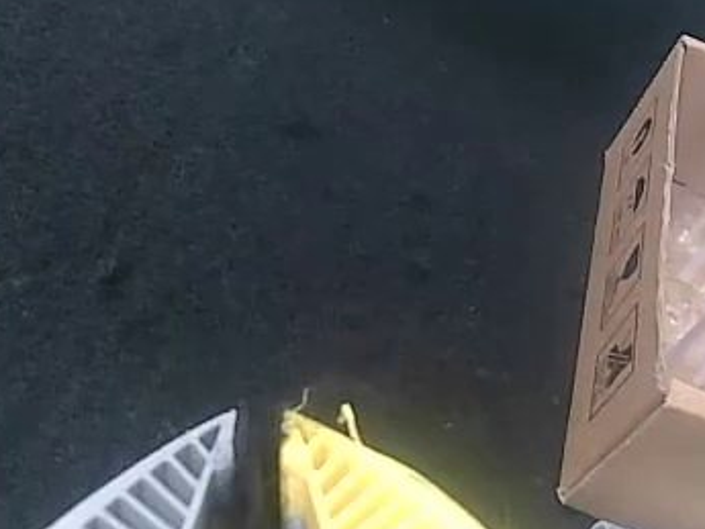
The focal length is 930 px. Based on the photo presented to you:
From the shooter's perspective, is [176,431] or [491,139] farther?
[491,139]

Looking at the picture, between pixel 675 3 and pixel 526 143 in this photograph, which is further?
pixel 675 3

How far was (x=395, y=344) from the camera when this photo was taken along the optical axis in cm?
26.1

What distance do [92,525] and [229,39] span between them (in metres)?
0.253

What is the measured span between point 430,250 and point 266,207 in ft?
0.172

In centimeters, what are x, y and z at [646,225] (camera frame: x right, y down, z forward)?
(8.2, -1.1, 26.0)

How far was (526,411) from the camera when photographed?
0.846 feet

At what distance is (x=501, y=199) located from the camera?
1.033 feet

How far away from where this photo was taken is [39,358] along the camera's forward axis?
0.743 ft

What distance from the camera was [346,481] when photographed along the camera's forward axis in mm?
118

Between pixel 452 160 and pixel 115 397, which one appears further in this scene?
pixel 452 160

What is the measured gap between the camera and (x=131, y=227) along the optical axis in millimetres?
261

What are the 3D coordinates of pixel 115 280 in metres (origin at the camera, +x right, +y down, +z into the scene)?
(-0.063, 0.004, 0.248)

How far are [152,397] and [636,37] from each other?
28.9cm

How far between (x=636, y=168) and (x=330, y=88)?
0.108m

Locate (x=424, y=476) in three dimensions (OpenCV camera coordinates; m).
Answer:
(0.018, 0.054, 0.235)

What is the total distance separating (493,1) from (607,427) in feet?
0.760

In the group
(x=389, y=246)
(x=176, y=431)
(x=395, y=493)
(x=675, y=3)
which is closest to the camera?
(x=395, y=493)

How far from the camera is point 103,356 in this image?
232 mm

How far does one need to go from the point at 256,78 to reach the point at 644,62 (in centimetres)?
18.1

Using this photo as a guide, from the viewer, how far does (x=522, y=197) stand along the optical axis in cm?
31.9

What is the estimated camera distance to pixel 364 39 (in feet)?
1.164

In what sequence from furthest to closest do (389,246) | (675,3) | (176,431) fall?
1. (675,3)
2. (389,246)
3. (176,431)
